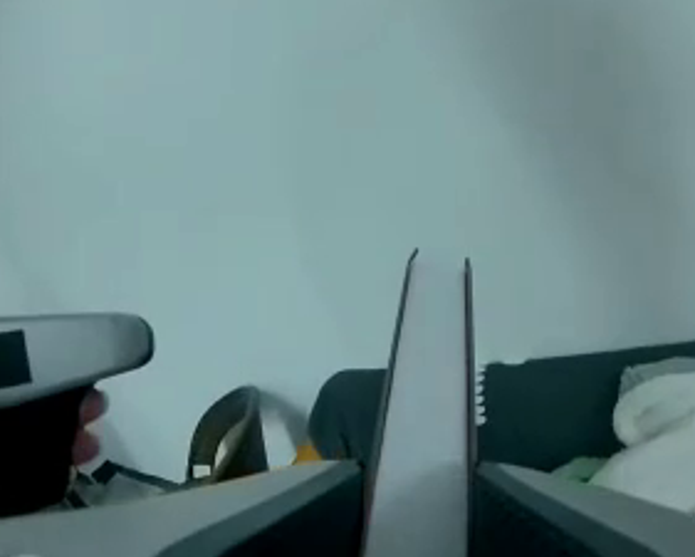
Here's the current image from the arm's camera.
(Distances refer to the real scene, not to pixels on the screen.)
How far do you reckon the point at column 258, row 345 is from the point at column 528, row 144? Close to 66.2 centimetres.
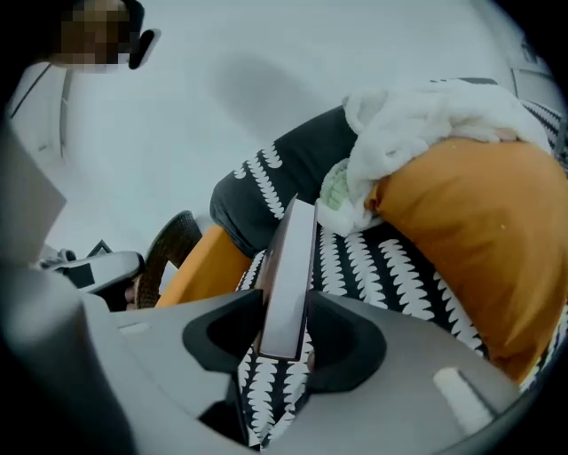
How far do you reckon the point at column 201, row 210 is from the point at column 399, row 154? Close to 75.1 centimetres.
